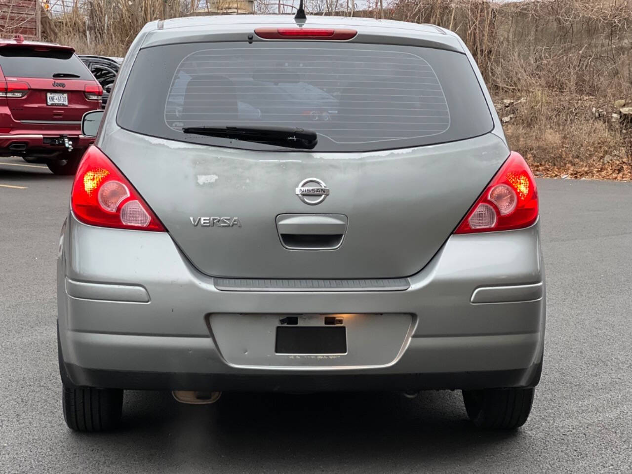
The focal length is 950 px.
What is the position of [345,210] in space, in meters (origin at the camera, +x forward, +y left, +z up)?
(3.34, -0.10, 0.09)

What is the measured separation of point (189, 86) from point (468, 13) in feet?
73.0

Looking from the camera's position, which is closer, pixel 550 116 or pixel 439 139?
pixel 439 139

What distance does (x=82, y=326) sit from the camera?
338 centimetres

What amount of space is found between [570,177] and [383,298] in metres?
15.3

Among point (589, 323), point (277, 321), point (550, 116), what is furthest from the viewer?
point (550, 116)

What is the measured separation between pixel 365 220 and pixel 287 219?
275 millimetres

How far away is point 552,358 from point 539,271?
1.98m

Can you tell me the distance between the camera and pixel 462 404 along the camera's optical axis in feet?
14.7

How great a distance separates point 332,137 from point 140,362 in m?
1.05

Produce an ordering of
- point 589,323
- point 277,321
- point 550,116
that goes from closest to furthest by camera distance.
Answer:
point 277,321
point 589,323
point 550,116

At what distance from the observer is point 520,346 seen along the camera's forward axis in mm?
3459

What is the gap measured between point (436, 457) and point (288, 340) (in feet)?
2.87

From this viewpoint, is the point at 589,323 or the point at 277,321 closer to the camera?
the point at 277,321

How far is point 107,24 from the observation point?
98.8 feet

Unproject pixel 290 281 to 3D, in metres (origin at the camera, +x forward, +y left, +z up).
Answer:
(3.33, 0.09, -0.15)

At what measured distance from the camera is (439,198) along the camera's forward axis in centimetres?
342

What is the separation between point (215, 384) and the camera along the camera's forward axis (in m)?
3.37

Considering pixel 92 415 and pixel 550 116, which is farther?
pixel 550 116

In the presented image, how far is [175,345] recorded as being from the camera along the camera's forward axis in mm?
3293

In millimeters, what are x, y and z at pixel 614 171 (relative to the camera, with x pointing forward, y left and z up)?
(18391, -5754, 1261)

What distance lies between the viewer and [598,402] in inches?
180

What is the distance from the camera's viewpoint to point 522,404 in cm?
390
